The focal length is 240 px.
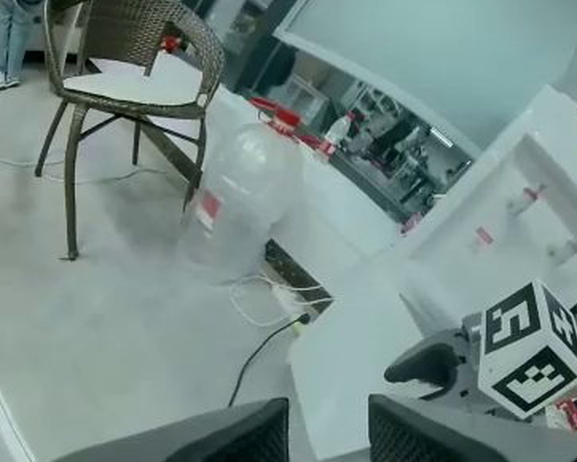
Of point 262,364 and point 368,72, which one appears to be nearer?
point 262,364

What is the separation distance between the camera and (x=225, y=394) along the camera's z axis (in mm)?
473

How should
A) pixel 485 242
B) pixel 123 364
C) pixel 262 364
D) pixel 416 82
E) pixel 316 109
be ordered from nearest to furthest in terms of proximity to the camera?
pixel 485 242
pixel 123 364
pixel 262 364
pixel 416 82
pixel 316 109

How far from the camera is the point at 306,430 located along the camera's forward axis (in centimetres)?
45.9

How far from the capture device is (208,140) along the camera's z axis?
3.269 ft

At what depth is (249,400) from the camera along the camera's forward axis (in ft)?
1.583

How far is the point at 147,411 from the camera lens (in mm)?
370

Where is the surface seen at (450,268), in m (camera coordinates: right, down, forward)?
(0.285, 0.057, 0.366)

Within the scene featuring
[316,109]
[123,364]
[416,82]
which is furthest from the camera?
[316,109]

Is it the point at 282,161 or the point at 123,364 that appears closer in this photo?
the point at 123,364

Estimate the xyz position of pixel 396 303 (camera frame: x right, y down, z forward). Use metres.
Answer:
(0.188, 0.123, 0.379)

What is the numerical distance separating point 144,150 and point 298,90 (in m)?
0.832

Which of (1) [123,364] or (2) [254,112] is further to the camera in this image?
(2) [254,112]

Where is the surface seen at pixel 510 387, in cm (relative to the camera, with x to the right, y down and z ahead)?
(16.0, 10.6, 10.5)

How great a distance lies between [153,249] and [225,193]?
0.313 m

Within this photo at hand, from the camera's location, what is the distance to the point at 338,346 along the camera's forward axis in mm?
450

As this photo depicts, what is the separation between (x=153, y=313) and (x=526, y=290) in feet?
2.305

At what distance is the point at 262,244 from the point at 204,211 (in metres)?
0.202

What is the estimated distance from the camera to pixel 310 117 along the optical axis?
4.100 ft

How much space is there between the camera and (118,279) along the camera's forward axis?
0.581 meters

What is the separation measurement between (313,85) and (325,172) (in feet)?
1.962

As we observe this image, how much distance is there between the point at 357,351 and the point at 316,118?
1164 millimetres

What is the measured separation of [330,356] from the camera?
45.8cm
